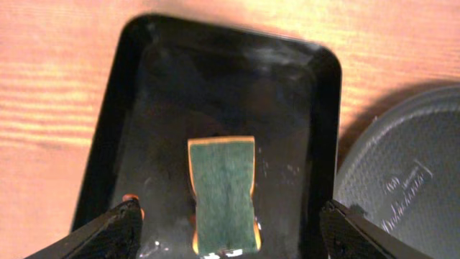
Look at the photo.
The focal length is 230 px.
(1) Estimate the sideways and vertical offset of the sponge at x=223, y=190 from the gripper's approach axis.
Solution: The gripper should go 0.6 cm to the left and 5.2 cm down.
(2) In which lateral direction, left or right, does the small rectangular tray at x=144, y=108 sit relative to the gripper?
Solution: Should be left.
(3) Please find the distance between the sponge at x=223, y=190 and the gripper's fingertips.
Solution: Estimated at 9.1 cm.
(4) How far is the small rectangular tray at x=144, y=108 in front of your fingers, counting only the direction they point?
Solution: 13.6 cm from the fingertips.
